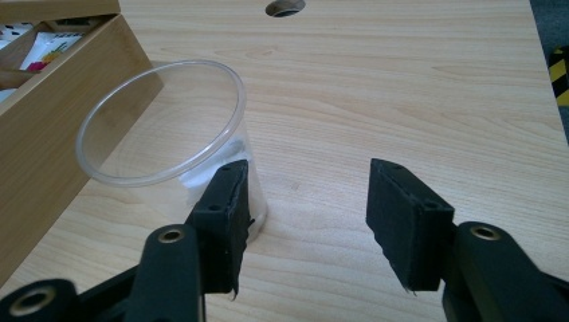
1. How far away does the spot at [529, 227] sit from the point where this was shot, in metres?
0.159
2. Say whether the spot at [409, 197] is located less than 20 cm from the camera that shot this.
yes
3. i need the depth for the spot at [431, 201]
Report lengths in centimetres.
7.3
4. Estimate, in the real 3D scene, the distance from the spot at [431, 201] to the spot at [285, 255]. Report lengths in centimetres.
11.4
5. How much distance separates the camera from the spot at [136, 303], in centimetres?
4.9
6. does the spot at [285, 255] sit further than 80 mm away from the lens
yes
